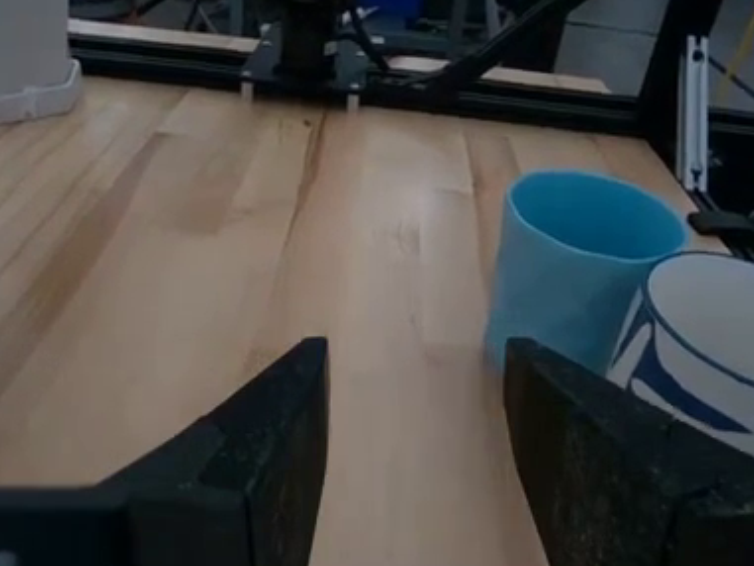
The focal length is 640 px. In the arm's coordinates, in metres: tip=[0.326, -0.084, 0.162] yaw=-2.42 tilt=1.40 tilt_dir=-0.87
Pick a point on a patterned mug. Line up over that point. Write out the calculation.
Patterned mug: at (691, 355)
Going straight down, the gripper lands: below the image
Error right in the image ≈ 0.106 m
Error up in the image ≈ 0.085 m
Image right, in the arm's axes = (cos(yaw), sin(yaw)) = (cos(-2.42), sin(-2.42)) = (-0.751, -0.661)
Image up, in the arm's axes = (-sin(yaw), cos(yaw)) = (0.661, -0.751)
Move = error right × image right + error up × image up = 0.106 × (-0.751, -0.661) + 0.085 × (0.661, -0.751) = (-0.023, -0.134) m
Target = tip + move = (0.326, -0.084) + (-0.023, -0.134) = (0.303, -0.218) m
Length of the move = √((-0.023)² + (-0.134)²) = 0.136 m
Lined up before moving (within 0.02 m)? 0.136 ≥ 0.02, so no
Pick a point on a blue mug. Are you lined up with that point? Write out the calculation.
Blue mug: at (590, 228)
Going straight down, the gripper lands: below the image
Error right in the image ≈ 0.122 m
Error up in the image ≈ 0.231 m
Image right, in the arm's axes = (cos(yaw), sin(yaw)) = (cos(-2.42), sin(-2.42)) = (-0.751, -0.661)
Image up, in the arm's axes = (-sin(yaw), cos(yaw)) = (0.661, -0.751)
Move = error right × image right + error up × image up = 0.122 × (-0.751, -0.661) + 0.231 × (0.661, -0.751) = (0.061, -0.254) m
Target = tip + move = (0.326, -0.084) + (0.061, -0.254) = (0.387, -0.338) m
Length of the move = √(0.061² + (-0.254)²) = 0.261 m
Lined up (within 0.02 m)? 0.261 ≥ 0.02, so no
